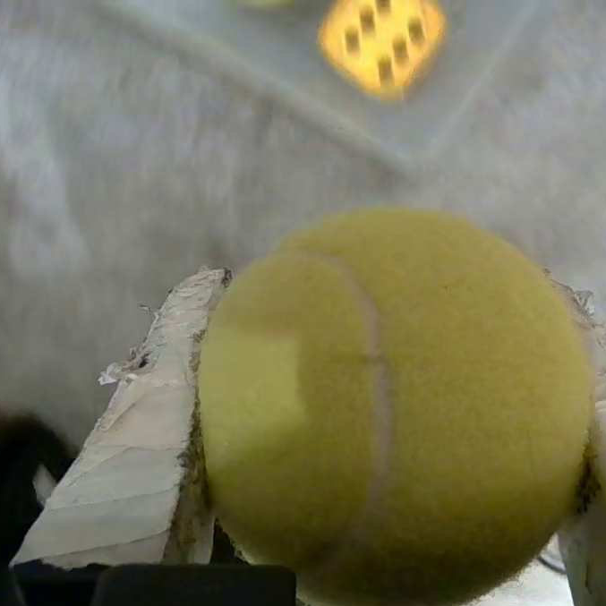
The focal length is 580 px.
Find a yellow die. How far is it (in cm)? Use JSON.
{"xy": [380, 34], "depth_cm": 29.5}
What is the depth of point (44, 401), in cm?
49.8
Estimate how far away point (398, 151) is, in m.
0.38
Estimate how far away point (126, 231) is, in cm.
40.9
